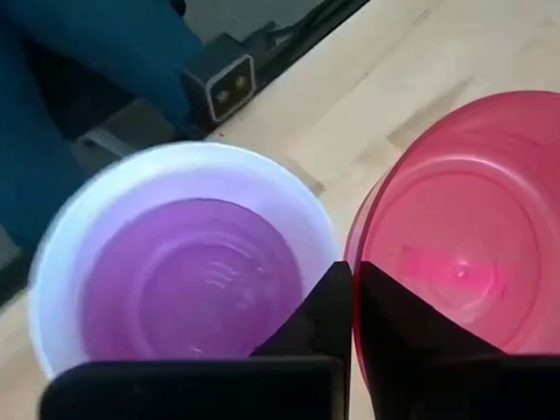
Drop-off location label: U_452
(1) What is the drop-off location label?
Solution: The drop-off location label is U_452.
(2) For the log: distance between the spot at (211, 215) and the purple bowl at pixel (193, 280), in centimeters?
Solution: about 4.8 cm
(3) If I'm looking through this camera, how far away is the purple bowl at pixel (193, 280), in centimeters?
Solution: about 26.2 cm
(4) Which of the spot at (25, 399) and the spot at (547, 235) is at the greater distance from the camera?
Solution: the spot at (25, 399)
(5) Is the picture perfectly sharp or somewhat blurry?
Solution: Somewhat blurry
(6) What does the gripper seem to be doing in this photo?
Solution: It seems to be gripping a container by its rim to move it.
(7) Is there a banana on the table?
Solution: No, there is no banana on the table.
